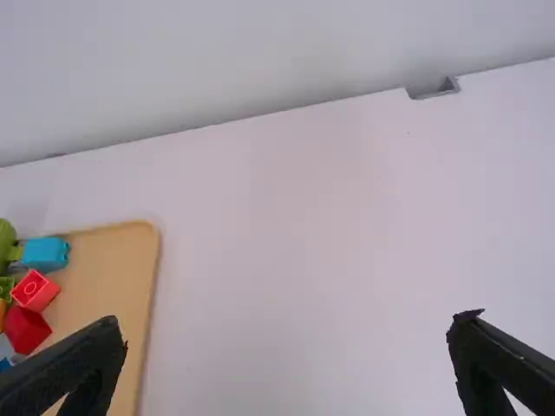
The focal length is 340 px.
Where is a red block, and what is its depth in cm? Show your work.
Position in the image: (26, 327)
Edge pixels: (7, 313), (39, 344)
Span in the image = √((39 − 7)² + (344 − 313)²) = 45 px
Real span ≈ 4.4 cm
Distance from the camera = focal length × real span / span in the image = 340 × 4.4 / 45 = 33.2 cm
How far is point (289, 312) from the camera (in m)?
0.318
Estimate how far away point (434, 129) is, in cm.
41.2
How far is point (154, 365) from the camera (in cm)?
31.2
